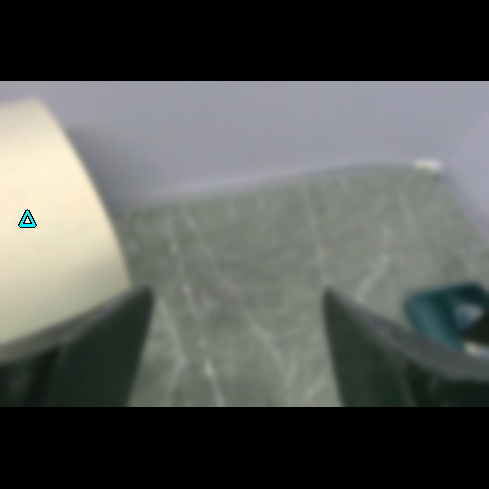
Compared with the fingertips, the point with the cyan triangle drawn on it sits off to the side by 170 mm to the left.
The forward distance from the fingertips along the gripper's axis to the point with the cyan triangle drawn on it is 98 mm.
